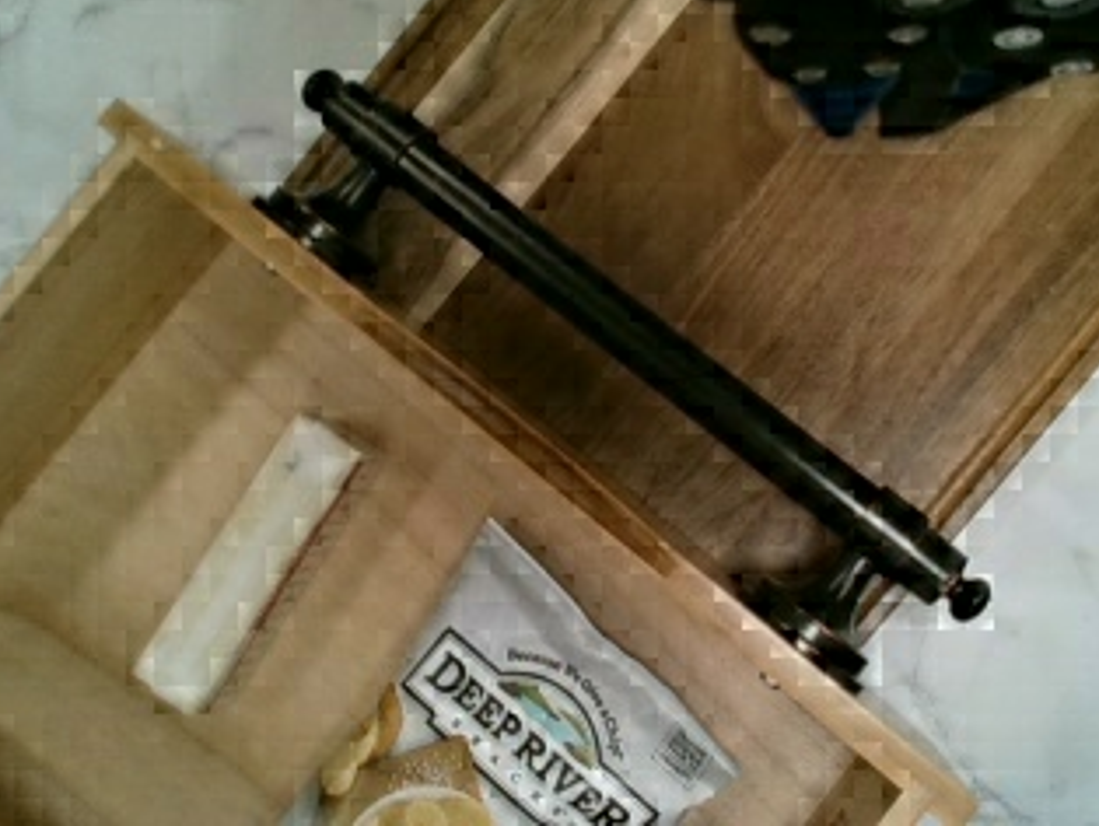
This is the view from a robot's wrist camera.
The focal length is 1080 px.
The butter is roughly 31 mm across.
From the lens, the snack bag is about 393 mm away.
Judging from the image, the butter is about 118 mm long.
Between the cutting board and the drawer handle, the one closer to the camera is the drawer handle.
